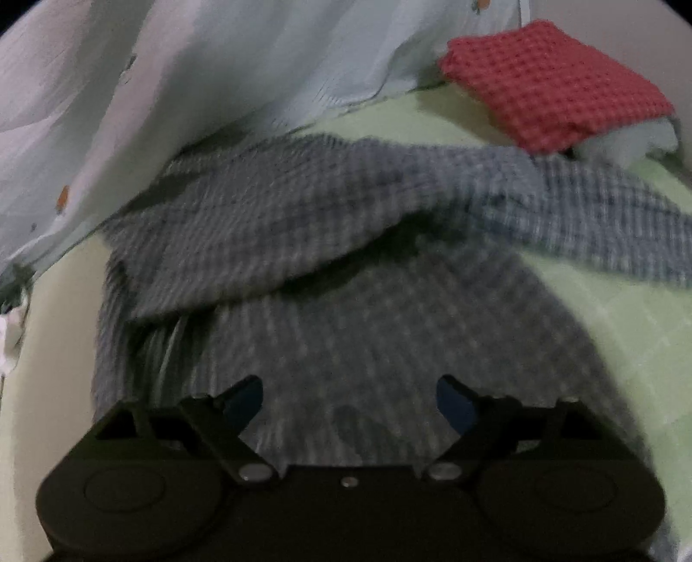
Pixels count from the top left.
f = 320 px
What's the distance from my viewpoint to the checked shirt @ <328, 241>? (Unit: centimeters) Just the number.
22.9

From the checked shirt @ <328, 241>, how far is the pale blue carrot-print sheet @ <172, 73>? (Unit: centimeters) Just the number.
36.3

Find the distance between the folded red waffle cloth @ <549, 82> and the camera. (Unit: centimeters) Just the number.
24.0

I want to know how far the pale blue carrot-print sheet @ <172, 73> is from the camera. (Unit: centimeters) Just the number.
30.8

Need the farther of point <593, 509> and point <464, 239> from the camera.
point <464, 239>

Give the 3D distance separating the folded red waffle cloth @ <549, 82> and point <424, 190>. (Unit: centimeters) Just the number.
22.4

